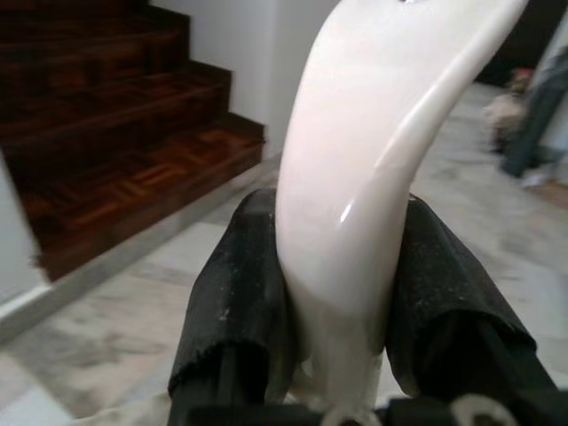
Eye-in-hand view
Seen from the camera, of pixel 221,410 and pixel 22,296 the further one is pixel 22,296.
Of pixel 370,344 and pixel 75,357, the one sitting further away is pixel 75,357.
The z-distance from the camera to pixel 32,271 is 0.822 m.
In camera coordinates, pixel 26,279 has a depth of 0.820 m.
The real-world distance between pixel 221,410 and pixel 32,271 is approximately 0.943 m.
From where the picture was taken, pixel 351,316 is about 0.062 m away.
